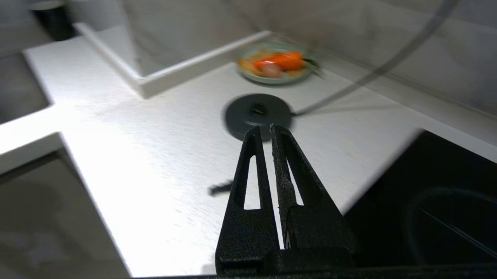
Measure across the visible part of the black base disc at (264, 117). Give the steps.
Actual span ≈ 13.6 cm
Opposite edges: (223, 114), (291, 119)
Apparent span = √((291 - 223)² + (119 - 114)²) = 68 px
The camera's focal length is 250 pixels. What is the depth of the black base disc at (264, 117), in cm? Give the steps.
Distance from the camera = focal length × actual span / apparent span = 250 × 13.6 / 68 = 50.0 cm
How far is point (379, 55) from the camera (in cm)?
55.0
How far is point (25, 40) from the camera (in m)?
0.773
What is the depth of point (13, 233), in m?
0.564
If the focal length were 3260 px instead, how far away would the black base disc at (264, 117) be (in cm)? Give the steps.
Distance from the camera = focal length × actual span / apparent span = 3260 × 13.6 / 68 = 652.0 cm
